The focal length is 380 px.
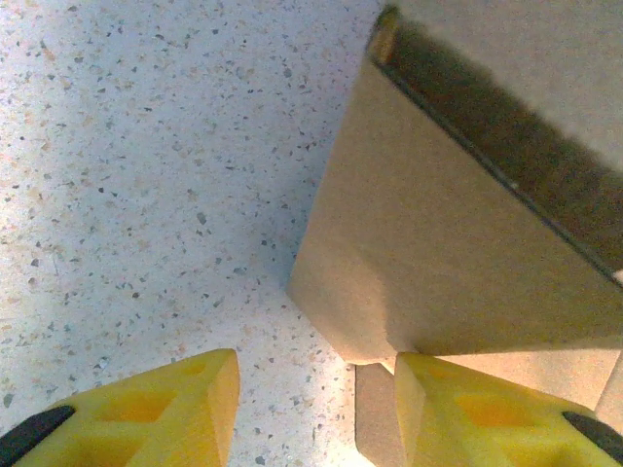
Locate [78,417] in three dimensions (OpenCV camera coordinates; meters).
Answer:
(-0.038, 0.030, 0.061)

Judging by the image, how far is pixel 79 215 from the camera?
0.15 m

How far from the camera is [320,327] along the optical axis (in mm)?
162

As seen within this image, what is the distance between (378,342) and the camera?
0.382ft

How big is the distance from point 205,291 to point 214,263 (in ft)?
0.04

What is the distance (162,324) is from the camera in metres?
0.15

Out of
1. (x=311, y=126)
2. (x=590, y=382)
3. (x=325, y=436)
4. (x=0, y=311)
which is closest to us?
(x=0, y=311)

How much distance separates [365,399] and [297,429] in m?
0.03

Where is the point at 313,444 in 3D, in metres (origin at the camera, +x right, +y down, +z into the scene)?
(0.001, 0.092, 0.165)

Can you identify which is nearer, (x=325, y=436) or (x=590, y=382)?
(x=325, y=436)

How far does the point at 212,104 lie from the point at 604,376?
0.27m

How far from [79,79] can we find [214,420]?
0.506 feet

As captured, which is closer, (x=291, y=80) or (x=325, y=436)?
(x=325, y=436)

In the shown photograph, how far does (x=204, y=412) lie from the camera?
69 millimetres

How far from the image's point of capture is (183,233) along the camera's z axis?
16.2 cm

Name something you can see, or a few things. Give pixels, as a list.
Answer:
- box panel (438, 253)

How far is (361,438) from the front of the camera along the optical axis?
0.17m

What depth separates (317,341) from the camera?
172 mm
